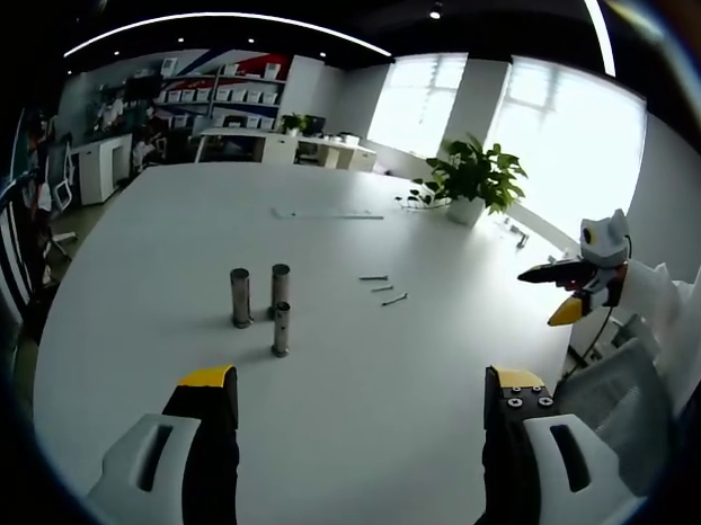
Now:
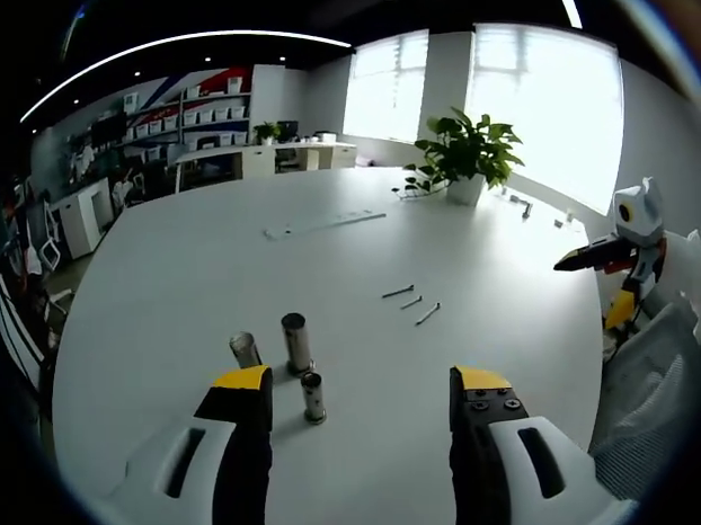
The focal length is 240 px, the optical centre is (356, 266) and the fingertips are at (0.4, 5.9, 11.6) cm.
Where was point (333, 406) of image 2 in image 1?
[296, 347]
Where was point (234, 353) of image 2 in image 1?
[231, 281]
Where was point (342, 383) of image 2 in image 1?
[308, 333]
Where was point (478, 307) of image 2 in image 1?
[444, 306]
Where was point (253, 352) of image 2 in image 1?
[245, 283]
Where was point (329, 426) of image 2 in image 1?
[290, 361]
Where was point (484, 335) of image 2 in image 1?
[442, 328]
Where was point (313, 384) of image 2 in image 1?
[285, 310]
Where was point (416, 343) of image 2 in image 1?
[379, 320]
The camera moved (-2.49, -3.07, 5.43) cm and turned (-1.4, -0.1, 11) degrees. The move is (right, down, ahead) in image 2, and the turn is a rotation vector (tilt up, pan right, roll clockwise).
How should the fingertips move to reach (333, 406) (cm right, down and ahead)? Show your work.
Match in image 1: (296, 347)
Lens distortion: too large to triangulate
Depth by eye ≈ 18.0 cm
Right of the camera ≈ -2.1 cm
Down from the camera ≈ 12.0 cm
From the fingertips = (right, down, depth) - fingertips = (-2.1, 12.0, 18.0) - (0.4, 5.9, 11.6) = (-2.5, 6.1, 6.4) cm
Is that point where the fingertips would close? no
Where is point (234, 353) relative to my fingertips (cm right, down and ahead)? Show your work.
Match in image 1: (231, 281)
Lens distortion: too large to triangulate
Depth by eye ≈ 14.7 cm
Right of the camera ≈ -8.7 cm
Down from the camera ≈ 6.2 cm
From the fingertips = (right, down, depth) - fingertips = (-8.7, 6.2, 14.7) - (0.4, 5.9, 11.6) = (-9.1, 0.3, 3.1) cm
Is that point where the fingertips would close? no
